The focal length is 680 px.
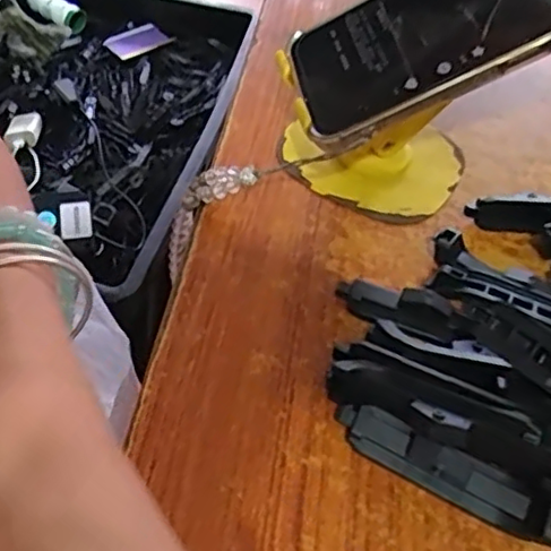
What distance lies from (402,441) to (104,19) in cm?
96.0

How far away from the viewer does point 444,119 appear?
0.40 m

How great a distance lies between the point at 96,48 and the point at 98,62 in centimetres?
3.9

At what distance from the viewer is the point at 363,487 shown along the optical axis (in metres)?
0.26

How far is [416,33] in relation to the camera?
0.31m

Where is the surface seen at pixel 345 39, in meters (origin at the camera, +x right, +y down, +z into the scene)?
(0.035, -0.117, 0.330)

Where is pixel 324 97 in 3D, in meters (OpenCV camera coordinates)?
(0.023, -0.083, 0.314)

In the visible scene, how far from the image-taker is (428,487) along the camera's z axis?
0.868 feet

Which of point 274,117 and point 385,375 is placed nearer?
point 385,375

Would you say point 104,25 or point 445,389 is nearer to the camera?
point 445,389

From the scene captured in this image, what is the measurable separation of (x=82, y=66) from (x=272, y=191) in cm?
72.5

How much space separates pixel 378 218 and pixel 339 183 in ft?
0.09

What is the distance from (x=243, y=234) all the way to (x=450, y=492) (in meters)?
0.14

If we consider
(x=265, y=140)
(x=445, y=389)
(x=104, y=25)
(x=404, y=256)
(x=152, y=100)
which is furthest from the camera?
(x=104, y=25)

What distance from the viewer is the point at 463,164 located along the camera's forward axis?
0.38 m

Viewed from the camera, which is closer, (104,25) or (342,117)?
(342,117)

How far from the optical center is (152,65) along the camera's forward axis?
96.6 centimetres

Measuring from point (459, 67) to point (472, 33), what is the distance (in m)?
0.02

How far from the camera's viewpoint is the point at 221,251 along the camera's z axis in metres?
0.32

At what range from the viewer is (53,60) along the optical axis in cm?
93.3

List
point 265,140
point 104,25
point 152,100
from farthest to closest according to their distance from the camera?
1. point 104,25
2. point 152,100
3. point 265,140

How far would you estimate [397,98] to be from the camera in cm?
29.7

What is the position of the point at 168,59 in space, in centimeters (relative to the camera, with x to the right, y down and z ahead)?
(-16.1, -32.7, 98.7)
